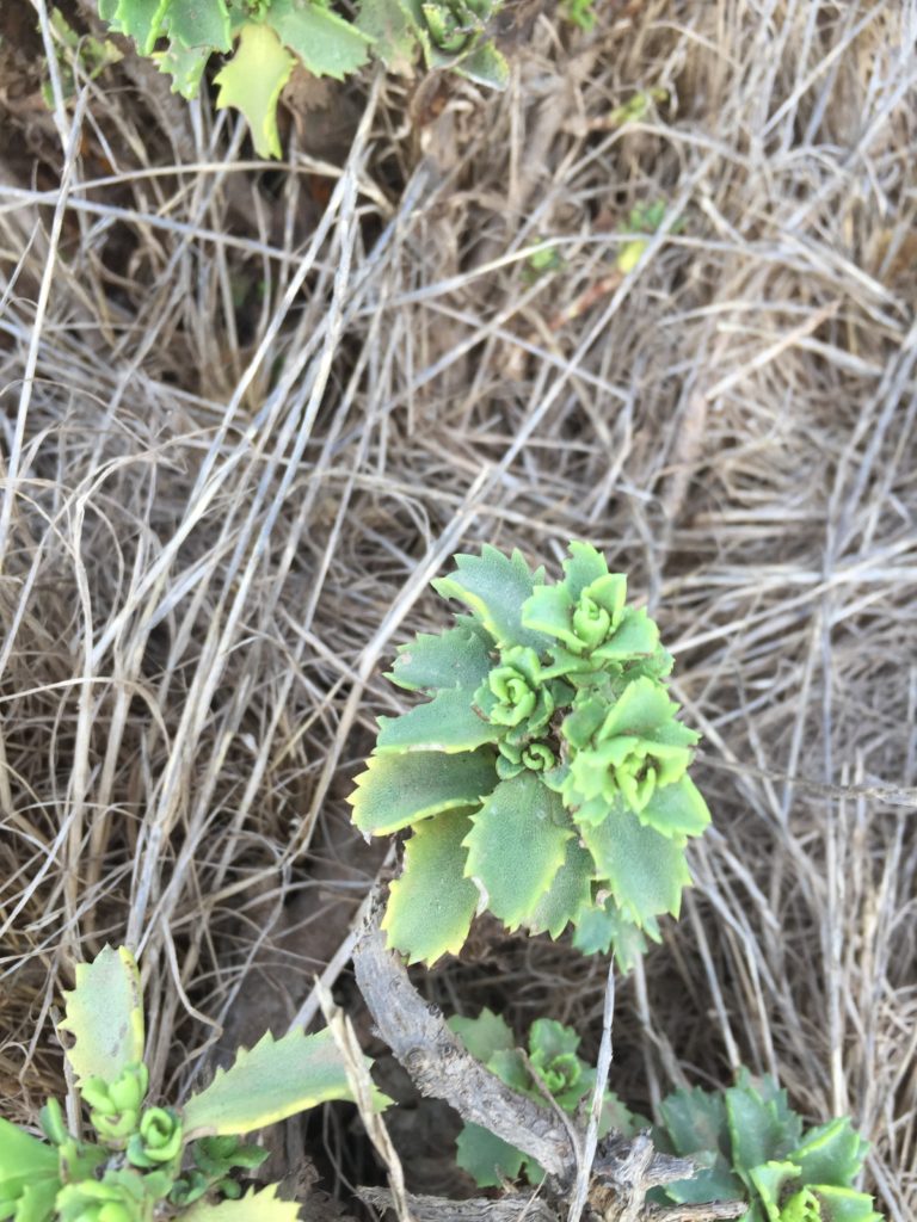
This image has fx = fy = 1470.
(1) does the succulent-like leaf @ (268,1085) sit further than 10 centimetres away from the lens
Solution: Yes
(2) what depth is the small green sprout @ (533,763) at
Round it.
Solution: 29 centimetres
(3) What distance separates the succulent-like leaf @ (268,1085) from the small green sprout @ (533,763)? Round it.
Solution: 8 centimetres
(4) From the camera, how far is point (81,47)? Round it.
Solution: 37 centimetres
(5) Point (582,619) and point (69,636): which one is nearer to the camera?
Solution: Point (582,619)
